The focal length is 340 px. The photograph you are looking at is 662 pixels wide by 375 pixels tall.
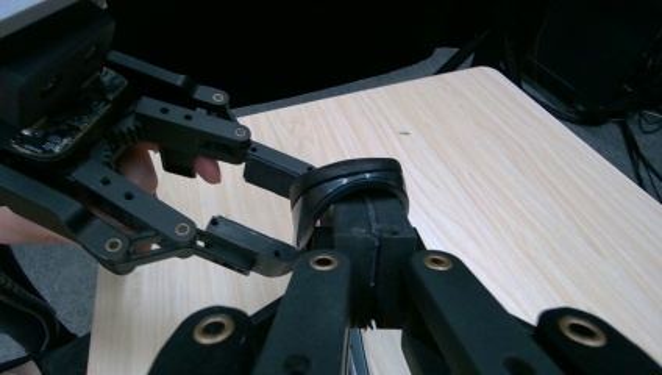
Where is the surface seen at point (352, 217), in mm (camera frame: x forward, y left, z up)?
(89, -6, -8)

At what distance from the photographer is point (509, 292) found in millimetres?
318

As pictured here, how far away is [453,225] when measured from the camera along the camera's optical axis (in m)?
0.366

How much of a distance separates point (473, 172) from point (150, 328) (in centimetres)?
38.2

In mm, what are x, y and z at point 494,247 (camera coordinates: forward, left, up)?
(348, -169, -62)

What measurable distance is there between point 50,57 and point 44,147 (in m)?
0.032

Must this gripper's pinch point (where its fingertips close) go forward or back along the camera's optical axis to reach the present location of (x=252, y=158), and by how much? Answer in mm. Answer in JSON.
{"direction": "forward", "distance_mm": 54}

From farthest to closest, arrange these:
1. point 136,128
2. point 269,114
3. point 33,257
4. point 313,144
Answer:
point 33,257 > point 269,114 > point 313,144 > point 136,128

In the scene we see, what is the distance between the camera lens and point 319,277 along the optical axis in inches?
2.62

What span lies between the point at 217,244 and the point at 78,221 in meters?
0.049

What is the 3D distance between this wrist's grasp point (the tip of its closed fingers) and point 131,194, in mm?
89

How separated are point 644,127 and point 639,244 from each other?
1.463 metres

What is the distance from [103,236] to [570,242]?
406mm

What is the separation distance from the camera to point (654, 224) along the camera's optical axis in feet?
1.201

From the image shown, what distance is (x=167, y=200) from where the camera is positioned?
388 millimetres

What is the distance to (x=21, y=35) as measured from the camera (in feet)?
0.351

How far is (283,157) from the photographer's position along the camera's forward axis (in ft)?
0.556

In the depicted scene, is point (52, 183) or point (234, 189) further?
point (234, 189)

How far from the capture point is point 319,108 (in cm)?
49.5

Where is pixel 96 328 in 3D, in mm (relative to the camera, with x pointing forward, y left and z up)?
(298, 208, -126)

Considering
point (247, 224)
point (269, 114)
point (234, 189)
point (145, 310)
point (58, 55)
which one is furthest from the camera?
point (269, 114)

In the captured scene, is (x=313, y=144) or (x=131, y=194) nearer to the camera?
(x=131, y=194)

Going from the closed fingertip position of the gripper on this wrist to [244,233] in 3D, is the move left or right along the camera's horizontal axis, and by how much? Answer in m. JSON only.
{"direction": "left", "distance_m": 0.044}

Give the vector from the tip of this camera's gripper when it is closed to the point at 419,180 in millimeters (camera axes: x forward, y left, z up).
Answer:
(294, -97, 15)

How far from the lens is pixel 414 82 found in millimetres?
537

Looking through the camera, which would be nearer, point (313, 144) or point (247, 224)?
point (247, 224)

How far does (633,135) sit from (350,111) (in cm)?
149.5
